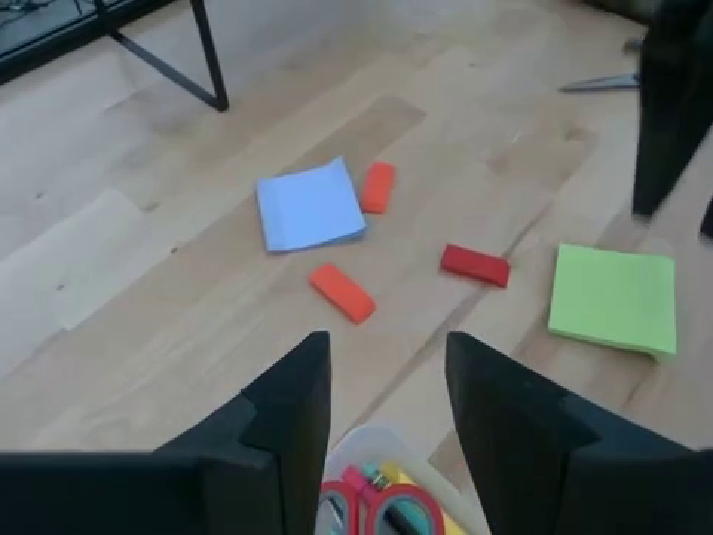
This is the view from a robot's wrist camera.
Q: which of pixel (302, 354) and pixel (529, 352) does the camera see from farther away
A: pixel (529, 352)
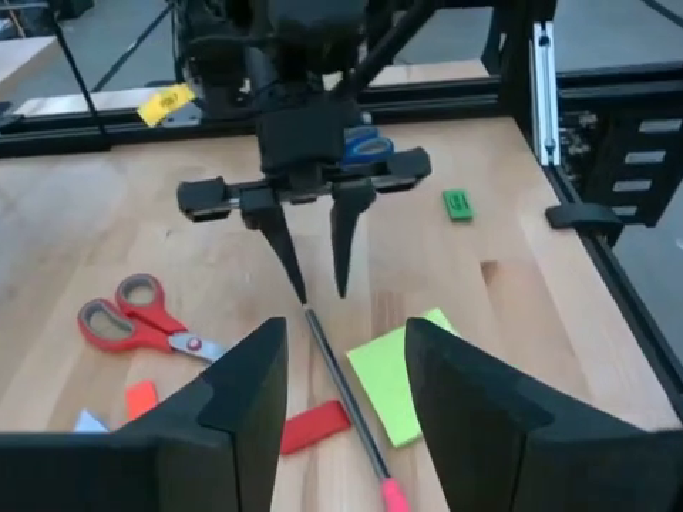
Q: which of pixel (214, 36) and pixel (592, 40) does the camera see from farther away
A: pixel (592, 40)
